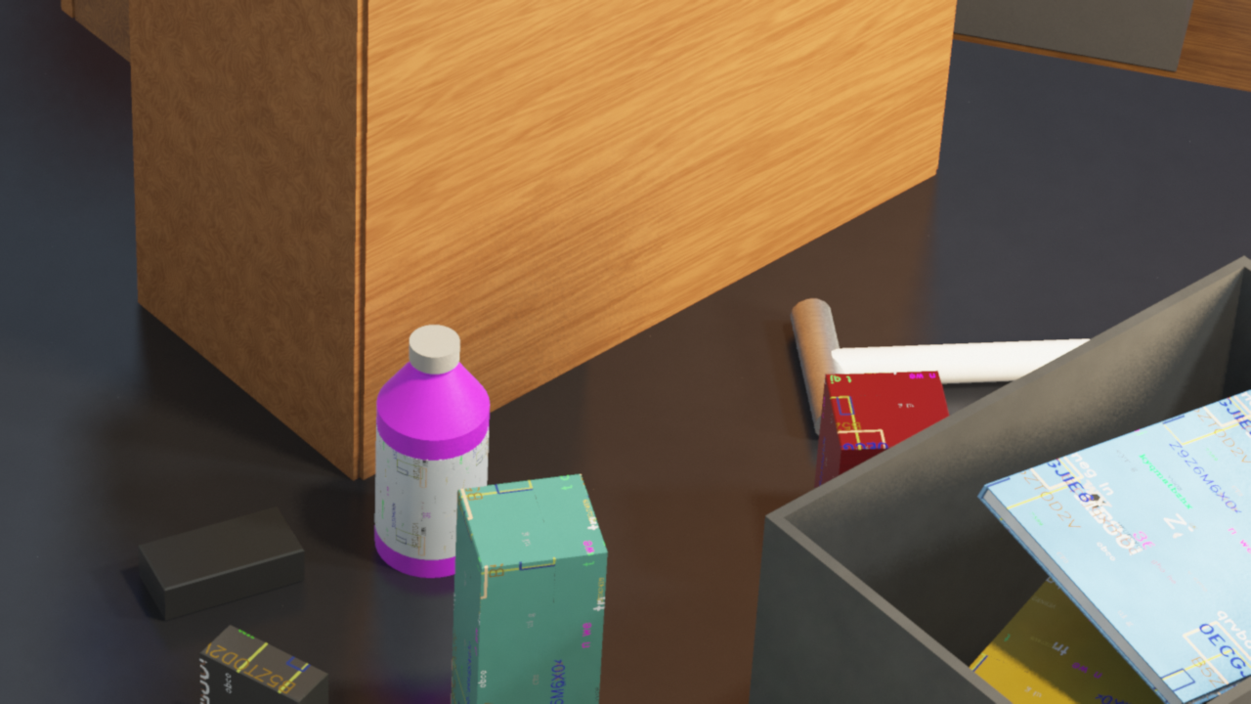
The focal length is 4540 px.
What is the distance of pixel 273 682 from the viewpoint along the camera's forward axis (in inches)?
102.10

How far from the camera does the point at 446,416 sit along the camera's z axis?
8.863ft

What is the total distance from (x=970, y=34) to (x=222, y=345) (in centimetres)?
159.1

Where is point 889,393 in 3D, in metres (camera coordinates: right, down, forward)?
(0.159, 0.025, 2.736)

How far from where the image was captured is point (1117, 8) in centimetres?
428.7

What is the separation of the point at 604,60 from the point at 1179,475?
1.514 ft

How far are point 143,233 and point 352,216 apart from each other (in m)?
0.257

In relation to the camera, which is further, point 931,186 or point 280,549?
point 931,186

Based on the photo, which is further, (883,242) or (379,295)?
(883,242)

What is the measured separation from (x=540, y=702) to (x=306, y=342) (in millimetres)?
335

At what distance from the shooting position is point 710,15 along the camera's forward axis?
9.296 ft

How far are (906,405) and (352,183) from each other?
35.8 centimetres

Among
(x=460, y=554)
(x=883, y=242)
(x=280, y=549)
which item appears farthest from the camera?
(x=883, y=242)

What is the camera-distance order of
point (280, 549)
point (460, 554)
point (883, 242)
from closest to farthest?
point (460, 554)
point (280, 549)
point (883, 242)

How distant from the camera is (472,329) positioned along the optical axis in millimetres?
2835

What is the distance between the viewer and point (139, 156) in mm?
2879

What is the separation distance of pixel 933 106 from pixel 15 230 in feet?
2.035

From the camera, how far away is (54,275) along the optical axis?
9.774 ft

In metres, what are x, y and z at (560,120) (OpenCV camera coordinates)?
(-0.040, -0.142, 2.785)

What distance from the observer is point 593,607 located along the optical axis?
2.554 metres

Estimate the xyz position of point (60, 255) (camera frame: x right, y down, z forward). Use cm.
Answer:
(-37.3, -6.3, 299.5)

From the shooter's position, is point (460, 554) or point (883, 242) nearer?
point (460, 554)

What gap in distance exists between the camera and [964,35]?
435.1 centimetres
